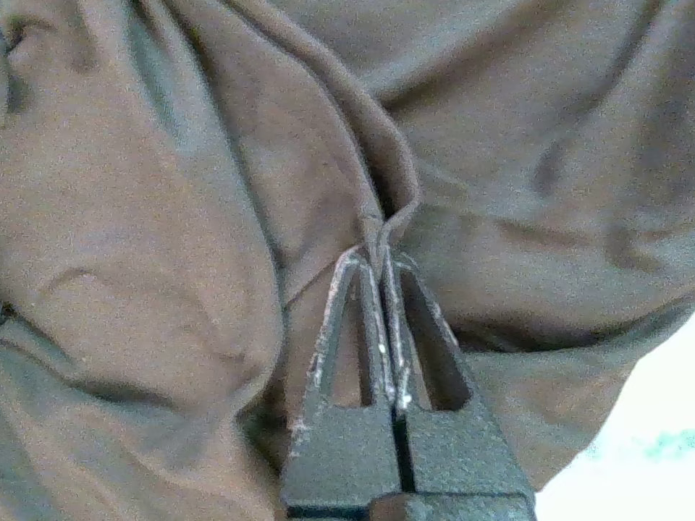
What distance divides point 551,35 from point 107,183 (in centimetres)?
13.2

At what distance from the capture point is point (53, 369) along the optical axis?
156 mm

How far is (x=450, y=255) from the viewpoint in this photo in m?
0.128

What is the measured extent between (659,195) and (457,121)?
54 mm

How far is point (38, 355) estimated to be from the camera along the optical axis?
0.515ft

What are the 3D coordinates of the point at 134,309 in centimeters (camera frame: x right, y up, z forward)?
(-6.8, -1.6, 14.7)

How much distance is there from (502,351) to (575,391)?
21 mm

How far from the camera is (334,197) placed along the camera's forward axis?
0.130m

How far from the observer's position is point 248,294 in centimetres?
13.8

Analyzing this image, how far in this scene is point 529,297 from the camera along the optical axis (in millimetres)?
123

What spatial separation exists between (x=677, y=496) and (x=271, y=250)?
15.3cm

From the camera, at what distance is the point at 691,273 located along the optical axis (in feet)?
0.388

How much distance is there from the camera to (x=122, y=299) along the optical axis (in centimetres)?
14.7

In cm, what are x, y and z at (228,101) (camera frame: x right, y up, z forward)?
(-3.4, 4.5, 13.2)

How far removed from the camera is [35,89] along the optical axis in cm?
13.8

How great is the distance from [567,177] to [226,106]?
0.095m

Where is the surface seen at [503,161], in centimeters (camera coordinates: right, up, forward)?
(4.2, 2.7, 12.6)

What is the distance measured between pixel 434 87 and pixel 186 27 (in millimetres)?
71
